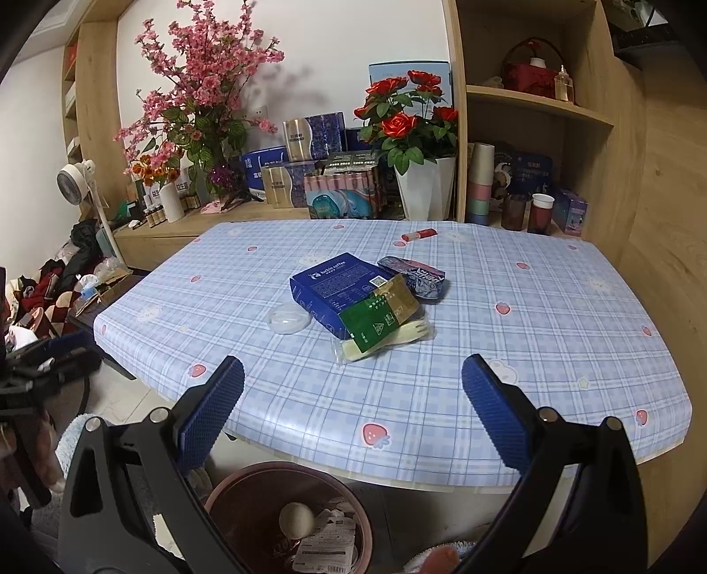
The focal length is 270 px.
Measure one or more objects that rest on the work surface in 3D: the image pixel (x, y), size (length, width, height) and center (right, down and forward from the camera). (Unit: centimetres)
1. plastic cutlery packet: [345, 352]; [14.1, 4.2, 2.2]; [4.3, 6.6, 34.9] cm

